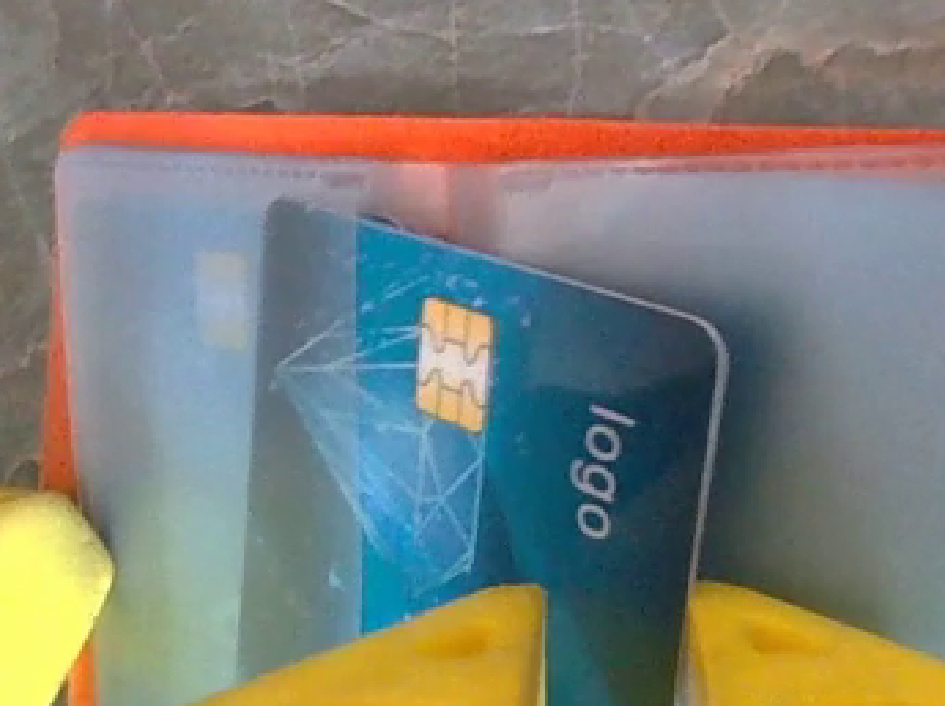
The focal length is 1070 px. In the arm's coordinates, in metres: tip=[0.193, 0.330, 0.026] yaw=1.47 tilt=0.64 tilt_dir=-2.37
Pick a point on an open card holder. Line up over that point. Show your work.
Open card holder: at (771, 151)
Spot straight below the gripper: (623, 637)
Offset right in the image ≈ 0.012 m
Offset up in the image ≈ 0.042 m
Image right, in the arm's axes = (cos(yaw), sin(yaw)) = (cos(1.47), sin(1.47)) = (0.101, 0.995)
Image up, in the arm's axes = (-sin(yaw), cos(yaw)) = (-0.995, 0.101)
Move = offset right * image right + offset up * image up = 0.012 * (0.101, 0.995) + 0.042 * (-0.995, 0.101) = (-0.041, 0.016) m
New position = tip + move = (0.193, 0.330) + (-0.041, 0.016) = (0.152, 0.346) m
Length of the move = sqrt((-0.041)^2 + 0.016^2) = 0.044 m
Lined up already (within 0.02 m)? 0.044 >= 0.02, so no
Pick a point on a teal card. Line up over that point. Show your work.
Teal card: at (527, 439)
Spot straight below the gripper: (623, 637)
Offset right in the image ≈ -0.008 m
Offset up in the image ≈ 0.017 m
Image right, in the arm's axes = (cos(yaw), sin(yaw)) = (cos(1.47), sin(1.47)) = (0.101, 0.995)
Image up, in the arm's axes = (-sin(yaw), cos(yaw)) = (-0.995, 0.101)
Move = offset right * image right + offset up * image up = -0.008 * (0.101, 0.995) + 0.017 * (-0.995, 0.101) = (-0.018, -0.006) m
New position = tip + move = (0.193, 0.330) + (-0.018, -0.006) = (0.175, 0.324) m
Length of the move = sqrt((-0.018)^2 + (-0.006)^2) = 0.019 m
Lined up already (within 0.02 m)? 0.019 < 0.02, so yes
